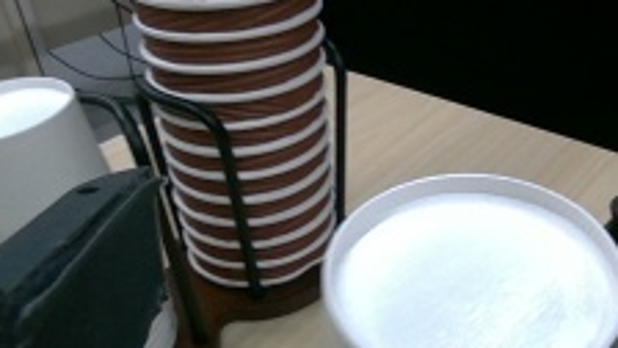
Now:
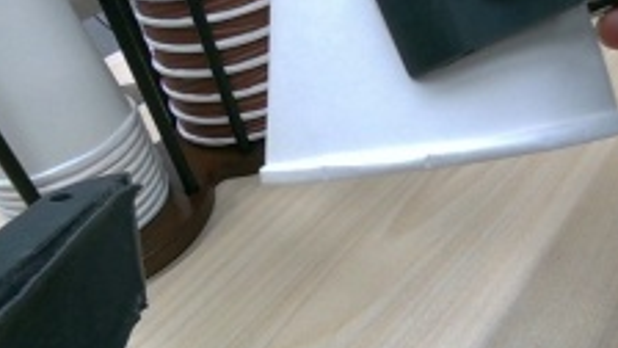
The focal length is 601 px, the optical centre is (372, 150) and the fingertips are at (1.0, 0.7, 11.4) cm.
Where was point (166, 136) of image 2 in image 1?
[176, 264]
